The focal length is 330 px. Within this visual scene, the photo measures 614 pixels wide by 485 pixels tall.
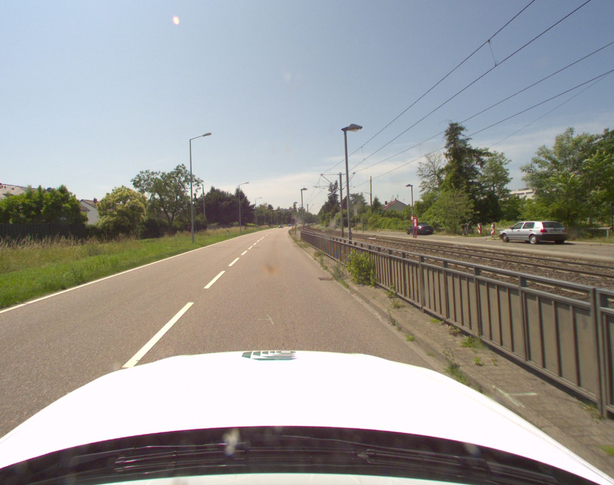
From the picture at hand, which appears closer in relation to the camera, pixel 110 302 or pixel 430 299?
pixel 430 299

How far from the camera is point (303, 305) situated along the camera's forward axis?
6254 mm

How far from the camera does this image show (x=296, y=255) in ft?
53.0

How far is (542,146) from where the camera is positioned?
25.6 metres

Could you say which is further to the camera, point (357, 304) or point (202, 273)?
point (202, 273)

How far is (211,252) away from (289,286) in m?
10.5

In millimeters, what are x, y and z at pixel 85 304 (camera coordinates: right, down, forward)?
(-4396, 1219, 6066)

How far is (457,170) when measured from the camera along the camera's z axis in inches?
2144

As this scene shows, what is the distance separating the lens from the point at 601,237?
2221 cm

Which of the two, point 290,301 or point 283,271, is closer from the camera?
point 290,301

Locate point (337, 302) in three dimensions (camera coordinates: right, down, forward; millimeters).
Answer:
(530, 1114, 6502)

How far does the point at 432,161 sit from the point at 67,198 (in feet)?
192

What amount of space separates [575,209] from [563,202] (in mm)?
714

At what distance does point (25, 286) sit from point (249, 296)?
5.94 metres

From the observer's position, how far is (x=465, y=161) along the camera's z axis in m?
55.8

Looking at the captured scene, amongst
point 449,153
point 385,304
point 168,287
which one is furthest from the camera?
point 449,153

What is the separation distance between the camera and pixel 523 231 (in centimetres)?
2283

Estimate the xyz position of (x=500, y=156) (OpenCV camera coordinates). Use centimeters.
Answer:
(3136, -1421, 5866)

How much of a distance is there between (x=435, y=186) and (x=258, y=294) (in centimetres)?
6035

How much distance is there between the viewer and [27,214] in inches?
1237

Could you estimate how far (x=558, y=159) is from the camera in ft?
80.7

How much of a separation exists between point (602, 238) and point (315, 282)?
21.0 meters

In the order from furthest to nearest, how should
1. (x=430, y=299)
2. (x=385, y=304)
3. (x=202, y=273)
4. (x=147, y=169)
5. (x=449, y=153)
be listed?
(x=449, y=153), (x=147, y=169), (x=202, y=273), (x=385, y=304), (x=430, y=299)
